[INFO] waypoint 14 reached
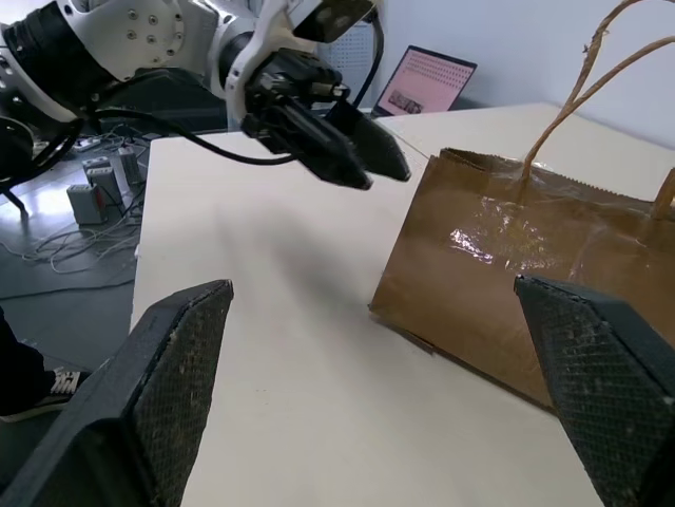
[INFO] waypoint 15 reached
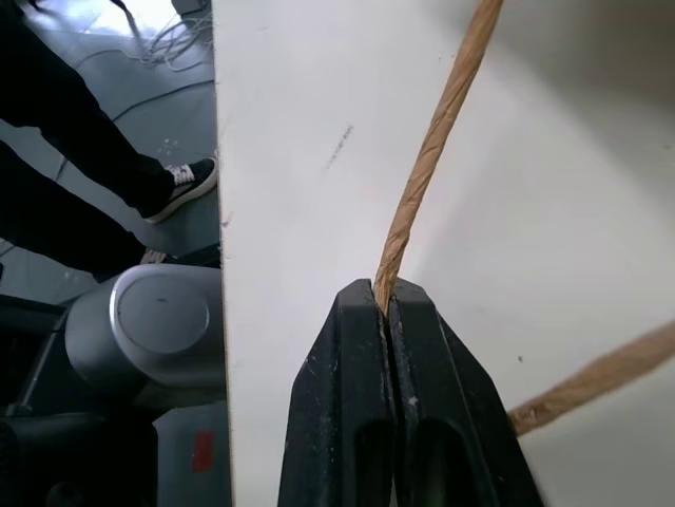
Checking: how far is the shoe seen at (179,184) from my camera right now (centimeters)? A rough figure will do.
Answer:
approx. 127 centimeters
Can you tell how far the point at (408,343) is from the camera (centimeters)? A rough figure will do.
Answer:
approx. 7 centimeters
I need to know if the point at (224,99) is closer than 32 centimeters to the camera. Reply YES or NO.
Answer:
YES
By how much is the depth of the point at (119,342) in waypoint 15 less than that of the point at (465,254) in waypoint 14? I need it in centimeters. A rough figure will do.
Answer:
4 centimeters
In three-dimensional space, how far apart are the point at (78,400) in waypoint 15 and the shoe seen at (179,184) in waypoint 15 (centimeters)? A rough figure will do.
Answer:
approx. 112 centimeters
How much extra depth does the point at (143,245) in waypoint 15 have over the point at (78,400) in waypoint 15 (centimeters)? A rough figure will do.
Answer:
approx. 93 centimeters
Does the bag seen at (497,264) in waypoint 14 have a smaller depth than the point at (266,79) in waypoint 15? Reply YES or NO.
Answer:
NO
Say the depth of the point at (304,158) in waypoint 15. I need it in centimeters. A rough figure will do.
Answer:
approx. 16 centimeters
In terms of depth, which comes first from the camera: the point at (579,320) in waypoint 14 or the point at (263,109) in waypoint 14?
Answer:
the point at (579,320) in waypoint 14
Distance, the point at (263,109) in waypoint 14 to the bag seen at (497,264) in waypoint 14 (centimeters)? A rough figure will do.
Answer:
approx. 18 centimeters
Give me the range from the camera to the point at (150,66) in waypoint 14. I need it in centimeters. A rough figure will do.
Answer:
approx. 28 centimeters
